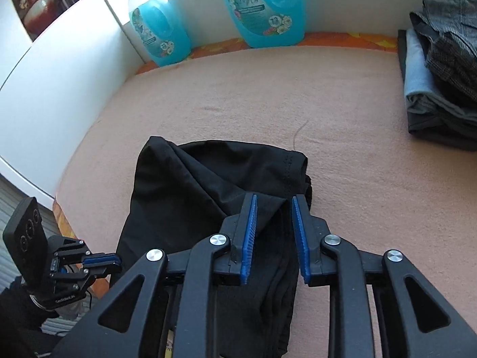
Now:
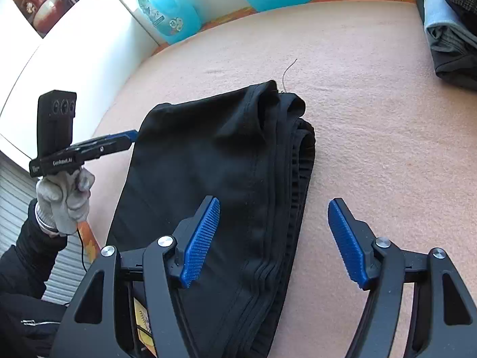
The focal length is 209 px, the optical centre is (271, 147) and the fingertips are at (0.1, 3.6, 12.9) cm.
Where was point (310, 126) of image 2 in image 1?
[309, 179]
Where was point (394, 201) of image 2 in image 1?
[370, 233]
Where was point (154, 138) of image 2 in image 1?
[156, 173]
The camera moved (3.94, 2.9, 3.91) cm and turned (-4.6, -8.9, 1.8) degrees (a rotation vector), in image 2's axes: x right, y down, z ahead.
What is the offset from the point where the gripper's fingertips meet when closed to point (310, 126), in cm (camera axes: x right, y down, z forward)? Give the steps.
Match in image 1: (309, 179)
Lens distortion: small
Corrected for the turn = (309, 179) rotated by (4.6, 8.9, -1.8) degrees = (344, 161)
Shift in y = 161 - 126 = 35 px
Pixels from centre = 161 - 147 = 14 px
Depth = (focal length * move down - pixels from centre * move ahead) / shift = (209 * 2.9 - 14 * 3.91) / 35 = (606.1 - 54.74) / 35 = 551.36 / 35 = 15.8 cm
Right of the camera = (x - centre x) * depth / focal length = (310 - 271) * 15.8 / 209 = 2.9 cm
Down from the camera = (y - centre y) * depth / focal length = (126 - 147) * 15.8 / 209 = -1.6 cm
From the fingertips = (right, down, depth) - fingertips = (2.9, -1.6, 15.8) - (0.1, 3.6, 12.9) = (2.8, -5.2, 2.9) cm
Between the fingers? no
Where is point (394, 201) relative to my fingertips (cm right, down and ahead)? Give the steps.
Match in image 1: (370, 233)
Lens distortion: too large to triangulate
Depth ≈ 12.6 cm
Right of the camera ≈ 8.7 cm
Down from the camera ≈ 3.8 cm
From the fingertips = (right, down, depth) - fingertips = (8.7, 3.8, 12.6) - (0.1, 3.6, 12.9) = (8.6, 0.2, -0.3) cm
Between the fingers? no
